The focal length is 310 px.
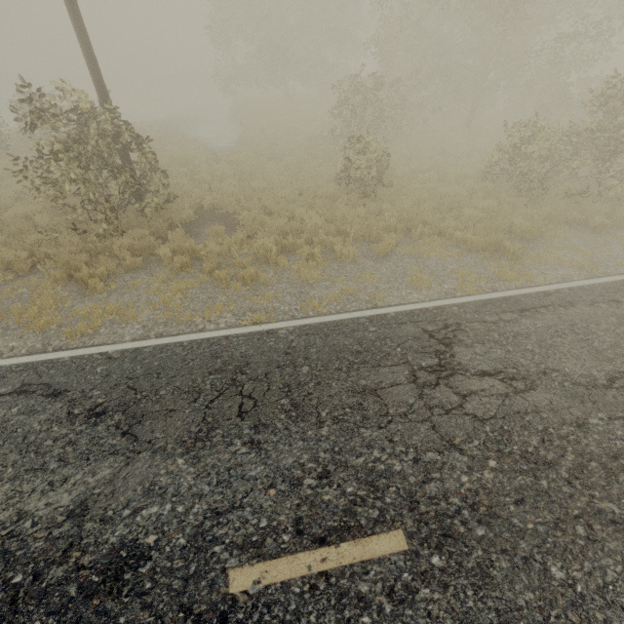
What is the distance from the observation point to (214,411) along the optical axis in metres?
4.38

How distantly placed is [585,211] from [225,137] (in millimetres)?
19499

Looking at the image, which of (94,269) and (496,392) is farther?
(94,269)

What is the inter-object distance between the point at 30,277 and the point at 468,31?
2550 cm

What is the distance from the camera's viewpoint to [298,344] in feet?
17.8

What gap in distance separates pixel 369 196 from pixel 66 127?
29.1ft

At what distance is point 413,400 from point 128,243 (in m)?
7.86

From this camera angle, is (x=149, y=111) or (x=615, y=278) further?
(x=149, y=111)

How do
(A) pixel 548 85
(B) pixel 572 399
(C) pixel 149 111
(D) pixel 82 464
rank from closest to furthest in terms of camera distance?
1. (D) pixel 82 464
2. (B) pixel 572 399
3. (A) pixel 548 85
4. (C) pixel 149 111

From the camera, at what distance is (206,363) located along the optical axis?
5.12m

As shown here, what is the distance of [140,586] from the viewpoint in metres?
2.93

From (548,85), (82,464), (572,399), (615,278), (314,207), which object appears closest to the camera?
(82,464)

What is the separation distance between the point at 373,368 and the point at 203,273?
4811 mm

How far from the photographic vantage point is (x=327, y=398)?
14.9 feet

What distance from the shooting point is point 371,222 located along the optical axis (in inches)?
340

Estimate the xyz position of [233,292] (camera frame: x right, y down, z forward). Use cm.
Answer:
(-175, -42, 694)

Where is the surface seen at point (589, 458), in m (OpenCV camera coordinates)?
(3.38, 1.79, 3.80)

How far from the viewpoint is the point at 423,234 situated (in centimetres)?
889

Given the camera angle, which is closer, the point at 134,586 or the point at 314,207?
the point at 134,586

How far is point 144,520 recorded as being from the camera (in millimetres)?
3348

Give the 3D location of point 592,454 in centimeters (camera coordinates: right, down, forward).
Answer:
(344, 176, 383)

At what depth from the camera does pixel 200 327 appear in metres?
6.03
